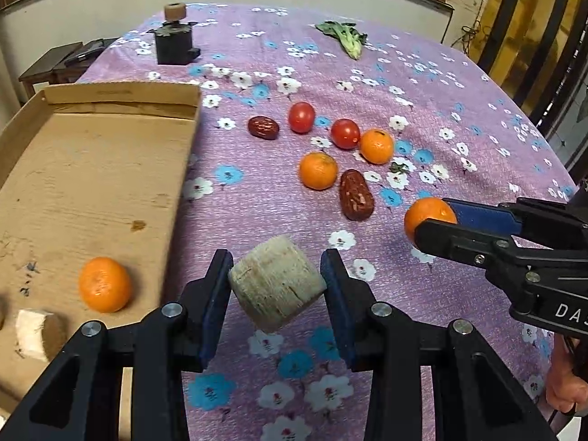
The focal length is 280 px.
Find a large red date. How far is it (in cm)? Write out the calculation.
Position in the image: (355, 194)
Edge pixels: (339, 199), (370, 191)
Size in pixels = sqrt((370 - 339)^2 + (199 - 191)^2) = 32 px
Physical size ≈ 2.5 cm
Distance from the camera = focal length * physical size / size in pixels = 280 * 2.5 / 32 = 21.9 cm
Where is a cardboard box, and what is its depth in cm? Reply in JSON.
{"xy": [63, 181], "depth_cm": 19.5}
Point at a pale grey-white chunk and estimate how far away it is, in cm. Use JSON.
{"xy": [276, 288], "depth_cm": 9.5}
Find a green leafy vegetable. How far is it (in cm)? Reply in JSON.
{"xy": [347, 34], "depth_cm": 48.7}
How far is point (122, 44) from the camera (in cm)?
39.0
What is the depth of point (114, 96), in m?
0.252
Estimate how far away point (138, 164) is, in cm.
22.6
